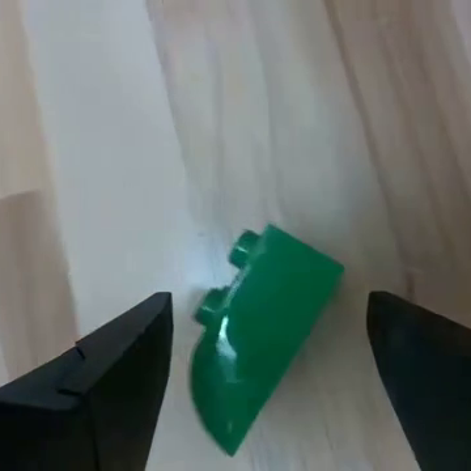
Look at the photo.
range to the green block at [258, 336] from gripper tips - 0.011 metres.
